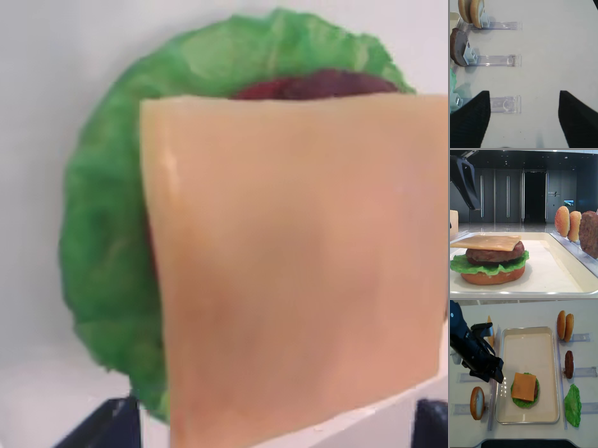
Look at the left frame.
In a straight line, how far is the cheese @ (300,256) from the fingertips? 46mm
